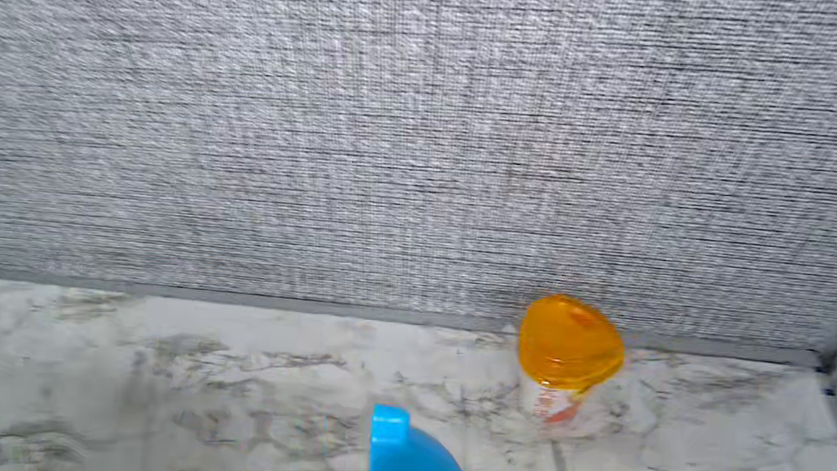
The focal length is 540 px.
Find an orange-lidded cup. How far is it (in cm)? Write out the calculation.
Location: (567, 344)
Opposite edges: (522, 321), (591, 388)
Size in pixels = √((591 − 522)² + (388 − 321)²) = 96 px
Real size ≈ 8.6 cm
Depth = focal length × real size ÷ size in pixels = 540 × 8.6 ÷ 96 = 48.4 cm
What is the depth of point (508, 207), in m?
0.53
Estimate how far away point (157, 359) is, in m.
0.66
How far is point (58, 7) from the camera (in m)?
0.47
